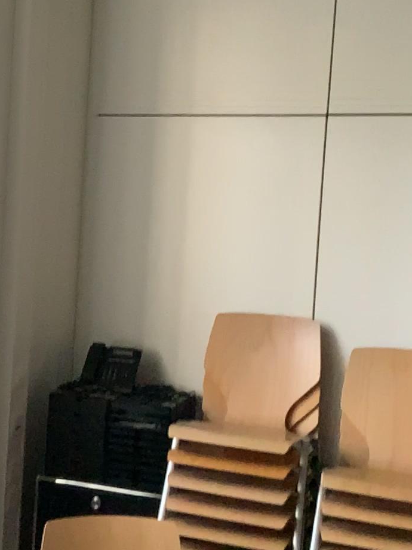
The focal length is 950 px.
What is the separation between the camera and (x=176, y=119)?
150 inches

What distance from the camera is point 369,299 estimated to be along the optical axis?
357 cm

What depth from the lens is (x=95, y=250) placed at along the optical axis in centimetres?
397

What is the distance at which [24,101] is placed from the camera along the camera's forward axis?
346cm

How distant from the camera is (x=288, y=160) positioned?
3.66m

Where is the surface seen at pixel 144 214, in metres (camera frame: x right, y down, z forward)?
(-0.25, -0.25, 3.88)

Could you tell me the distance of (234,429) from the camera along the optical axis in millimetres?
3541

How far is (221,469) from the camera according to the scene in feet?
10.6

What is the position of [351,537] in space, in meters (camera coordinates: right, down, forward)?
(0.45, 0.81, 3.03)

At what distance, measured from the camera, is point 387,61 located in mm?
3520

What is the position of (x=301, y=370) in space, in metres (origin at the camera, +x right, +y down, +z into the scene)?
(0.35, 0.35, 3.52)

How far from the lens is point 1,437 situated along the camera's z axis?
342 centimetres
